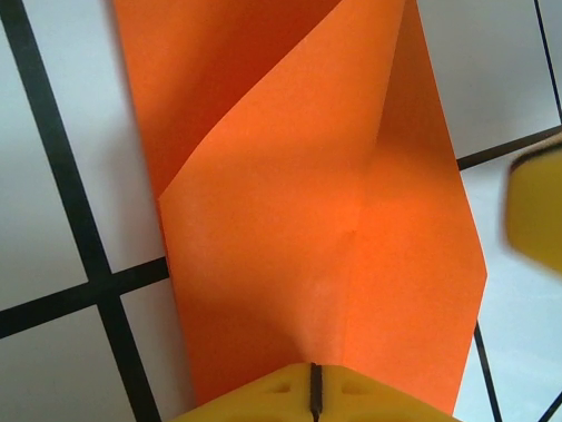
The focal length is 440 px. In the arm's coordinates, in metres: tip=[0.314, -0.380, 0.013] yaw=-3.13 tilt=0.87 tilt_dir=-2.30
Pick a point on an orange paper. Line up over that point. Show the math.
Orange paper: pixel (323, 244)
Going straight down, the gripper lands at: (300, 383)
Gap right in the picture ≈ -0.003 m
Gap up in the picture ≈ 0.030 m
Picture right, in the arm's axes = (cos(yaw), sin(yaw)) = (cos(-3.13), sin(-3.13)) = (-1.000, -0.012)
Picture up, in the arm's axes = (-sin(yaw), cos(yaw)) = (0.012, -1.000)
Move = gap right × picture right + gap up × picture up = -0.003 × (-1.000, -0.012) + 0.030 × (0.012, -1.000) = (0.003, -0.030) m
Goal = tip + move = (0.314, -0.380) + (0.003, -0.030) = (0.317, -0.410) m
Distance to move = √(0.003² + (-0.030)²) = 0.030 m
Lined up before moving (within 0.02 m)? 0.030 ≥ 0.02, so no
